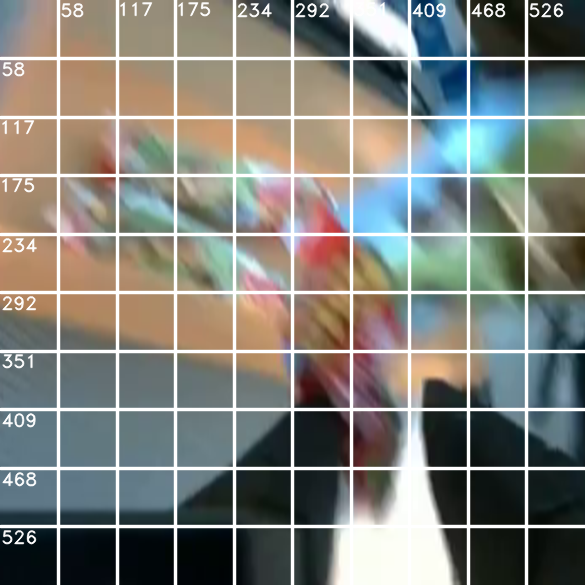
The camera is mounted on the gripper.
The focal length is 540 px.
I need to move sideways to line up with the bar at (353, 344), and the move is 0.6 cm left.
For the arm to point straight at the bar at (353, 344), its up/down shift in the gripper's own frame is 1.4 cm up.
